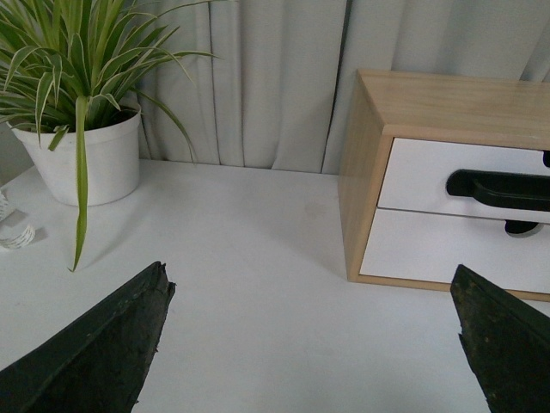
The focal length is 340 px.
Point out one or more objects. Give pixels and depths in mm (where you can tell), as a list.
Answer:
- drawer [421, 176]: 341 mm
- white pot [91, 158]

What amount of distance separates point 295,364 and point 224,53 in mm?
462

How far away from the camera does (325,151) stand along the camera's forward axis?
2.119ft

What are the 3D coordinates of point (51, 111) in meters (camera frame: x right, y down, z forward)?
(-0.290, -0.130, 0.443)

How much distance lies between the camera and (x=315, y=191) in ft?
2.060

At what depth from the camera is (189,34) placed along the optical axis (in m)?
0.526

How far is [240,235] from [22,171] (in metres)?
0.471

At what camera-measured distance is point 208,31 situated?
1.712 ft

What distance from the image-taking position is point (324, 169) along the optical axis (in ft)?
2.209

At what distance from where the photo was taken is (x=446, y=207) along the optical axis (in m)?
0.356

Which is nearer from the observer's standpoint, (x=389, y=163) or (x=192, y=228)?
(x=389, y=163)

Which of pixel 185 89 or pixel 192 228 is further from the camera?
pixel 185 89

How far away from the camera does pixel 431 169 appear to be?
0.336m

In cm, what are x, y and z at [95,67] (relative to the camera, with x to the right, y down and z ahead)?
(-23.4, -18.8, 44.5)

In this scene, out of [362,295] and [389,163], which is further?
[362,295]

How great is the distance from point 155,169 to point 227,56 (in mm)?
257

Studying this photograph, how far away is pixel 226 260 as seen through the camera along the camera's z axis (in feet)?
1.522

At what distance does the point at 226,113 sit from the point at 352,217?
0.312m
